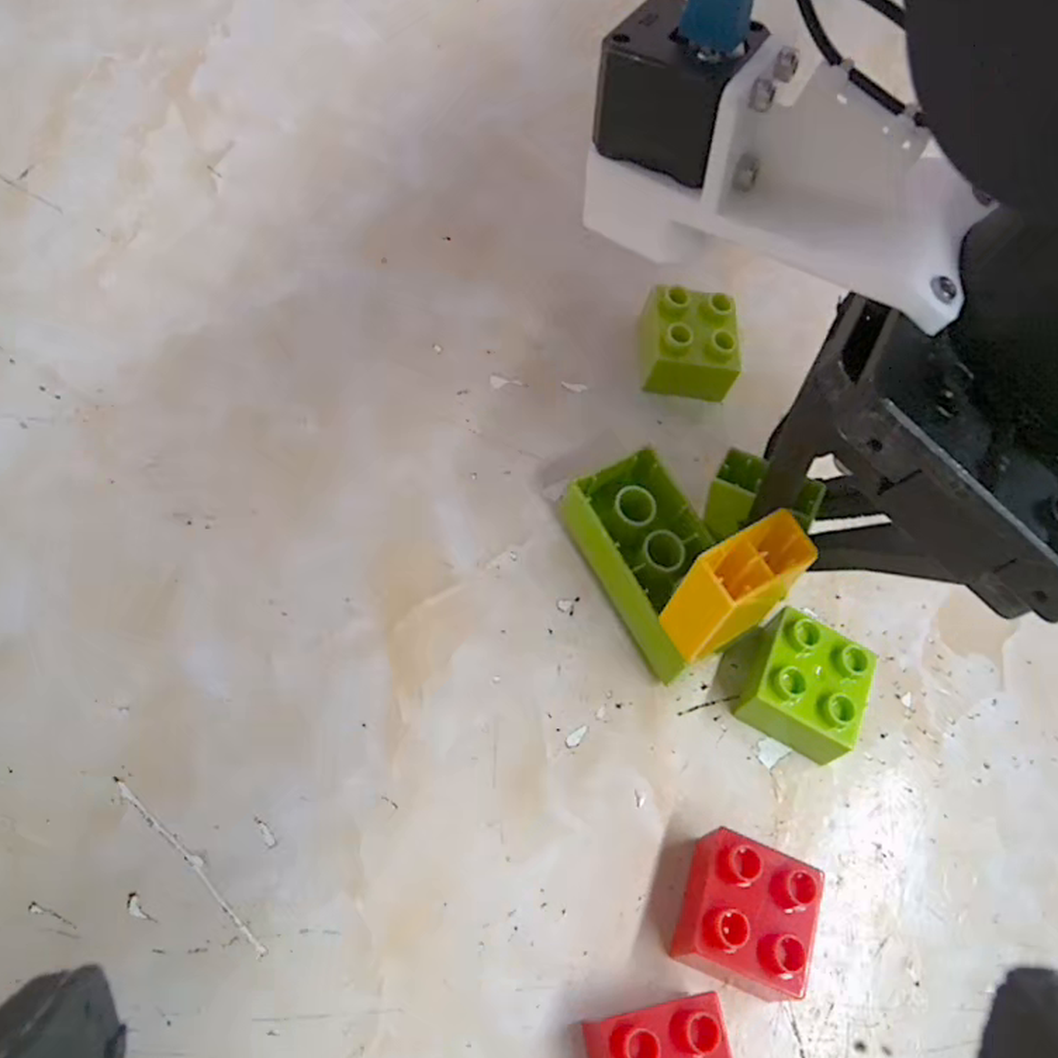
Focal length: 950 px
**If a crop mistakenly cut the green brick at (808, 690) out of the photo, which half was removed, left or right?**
right

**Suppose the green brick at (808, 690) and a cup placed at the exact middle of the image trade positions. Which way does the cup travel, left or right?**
right

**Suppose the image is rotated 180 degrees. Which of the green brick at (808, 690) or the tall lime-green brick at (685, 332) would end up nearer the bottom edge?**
the tall lime-green brick

